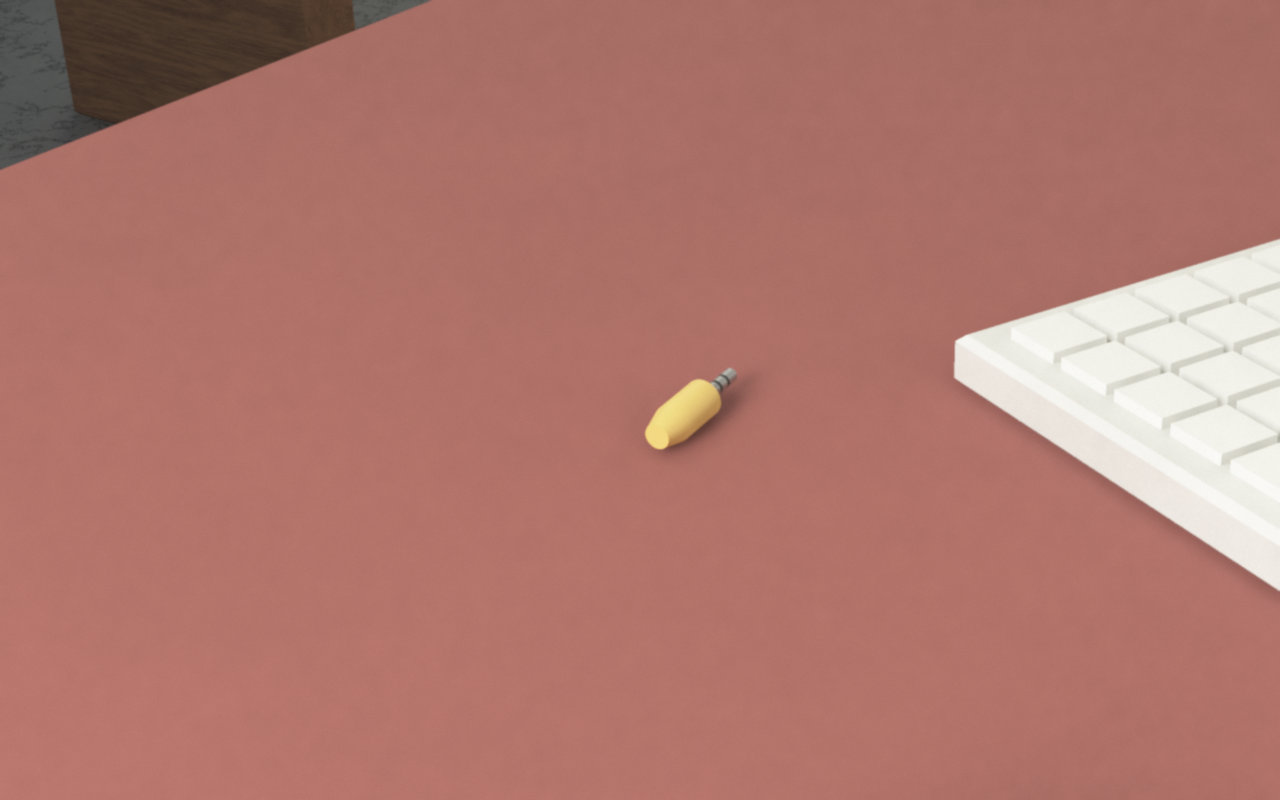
Q1. Roughly how far is the point at 1209,517 from the plug at 687,410 in the actual scene, in centimeters? Format: JSON
A1. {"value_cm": 12.3}

Q2. I'm wondering how far the point at 1089,589 is from the point at 1224,361. In centimeters, please. Format: JSON
A2. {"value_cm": 8.1}

Q3. What's the depth of the plug at 687,410 in this frame, in centimeters? Format: JSON
A3. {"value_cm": 50.4}

Q4. Please report the distance between the lens and the point at 1224,361. In centimeters, please. Format: JSON
A4. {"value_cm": 49.5}

Q5. Range to the point at 1155,317, in centimeters? Format: JSON
A5. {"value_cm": 51.7}

